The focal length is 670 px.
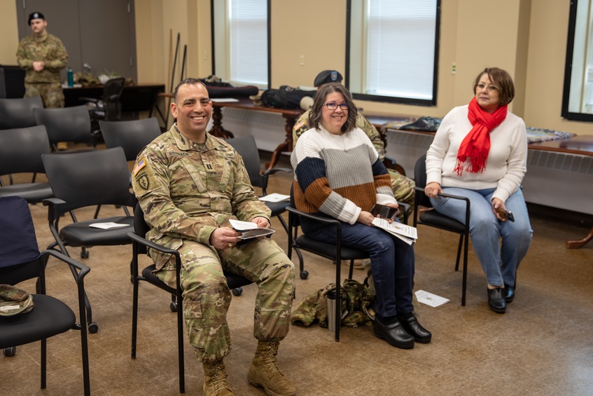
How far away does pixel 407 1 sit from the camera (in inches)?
262

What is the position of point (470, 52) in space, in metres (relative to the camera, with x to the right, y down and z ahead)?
(1.51, -1.26, 5.78)

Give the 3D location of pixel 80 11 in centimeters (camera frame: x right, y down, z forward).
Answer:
(-306, -265, 953)

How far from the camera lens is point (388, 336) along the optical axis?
321 centimetres

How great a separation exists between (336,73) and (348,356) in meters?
2.33

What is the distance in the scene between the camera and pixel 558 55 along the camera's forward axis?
5.41 meters

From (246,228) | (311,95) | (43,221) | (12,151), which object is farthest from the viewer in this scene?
(311,95)

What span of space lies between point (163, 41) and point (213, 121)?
2712mm

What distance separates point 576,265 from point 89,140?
3.88 m

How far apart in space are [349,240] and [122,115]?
740 centimetres

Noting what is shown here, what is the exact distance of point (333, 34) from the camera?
7.34m

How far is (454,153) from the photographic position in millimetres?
3813

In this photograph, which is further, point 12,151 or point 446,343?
point 12,151

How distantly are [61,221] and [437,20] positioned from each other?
12.6 ft

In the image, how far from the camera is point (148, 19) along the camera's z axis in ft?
33.6

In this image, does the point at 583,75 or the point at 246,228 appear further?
the point at 583,75

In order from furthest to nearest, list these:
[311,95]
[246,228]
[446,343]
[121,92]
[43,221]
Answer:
[121,92] > [311,95] > [43,221] > [446,343] > [246,228]

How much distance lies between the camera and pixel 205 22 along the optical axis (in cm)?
932

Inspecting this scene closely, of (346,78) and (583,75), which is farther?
(346,78)

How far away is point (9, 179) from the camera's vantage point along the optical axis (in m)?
6.52

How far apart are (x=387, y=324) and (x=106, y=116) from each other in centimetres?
577

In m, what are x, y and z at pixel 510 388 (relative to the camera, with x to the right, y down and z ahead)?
(0.89, 0.80, 2.81)

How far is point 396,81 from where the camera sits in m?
6.93
